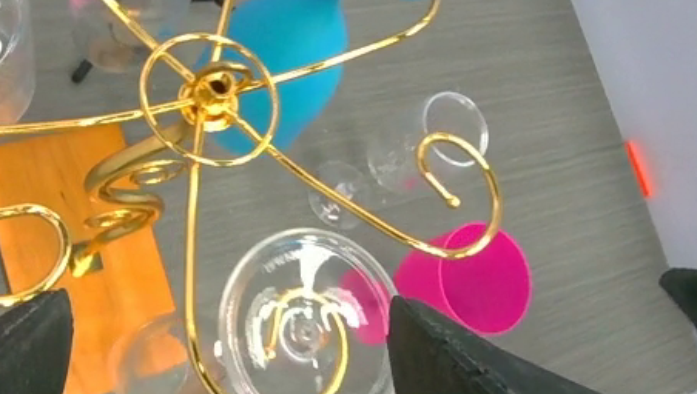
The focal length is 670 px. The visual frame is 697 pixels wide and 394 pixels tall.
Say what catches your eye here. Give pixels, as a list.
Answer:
- blue glass [296, 31]
- clear wine glass [306, 331]

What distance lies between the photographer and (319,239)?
0.763 feet

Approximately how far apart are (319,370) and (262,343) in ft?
0.074

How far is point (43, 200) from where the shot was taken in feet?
1.627

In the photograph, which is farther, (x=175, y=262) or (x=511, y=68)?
(x=511, y=68)

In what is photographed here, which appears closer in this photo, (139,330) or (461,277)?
(139,330)

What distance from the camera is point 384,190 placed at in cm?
69.3

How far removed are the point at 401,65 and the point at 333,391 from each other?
0.569 meters

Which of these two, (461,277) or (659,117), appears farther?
(659,117)

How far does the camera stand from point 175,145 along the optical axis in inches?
10.11

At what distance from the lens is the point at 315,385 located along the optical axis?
22.0cm

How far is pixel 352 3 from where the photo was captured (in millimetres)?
737

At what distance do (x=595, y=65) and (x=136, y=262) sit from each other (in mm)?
657

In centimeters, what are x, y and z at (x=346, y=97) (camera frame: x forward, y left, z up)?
(69.7, 0.5, 10.2)

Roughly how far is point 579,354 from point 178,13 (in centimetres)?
58.2

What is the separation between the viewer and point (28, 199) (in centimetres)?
49.0

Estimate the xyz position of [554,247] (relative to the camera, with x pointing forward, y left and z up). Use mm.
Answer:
(784, -224, -57)

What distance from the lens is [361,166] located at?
26.99 inches
